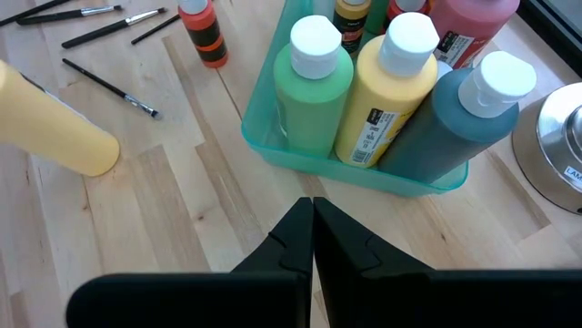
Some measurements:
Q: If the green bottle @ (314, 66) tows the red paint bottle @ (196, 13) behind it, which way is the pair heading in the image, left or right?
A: Right
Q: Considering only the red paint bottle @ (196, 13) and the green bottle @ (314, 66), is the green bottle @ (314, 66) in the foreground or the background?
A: The foreground
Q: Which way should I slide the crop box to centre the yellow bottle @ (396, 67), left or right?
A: Right
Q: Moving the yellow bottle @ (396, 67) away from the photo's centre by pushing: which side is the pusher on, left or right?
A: Left
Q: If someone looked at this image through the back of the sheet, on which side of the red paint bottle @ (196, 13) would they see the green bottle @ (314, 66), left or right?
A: Left
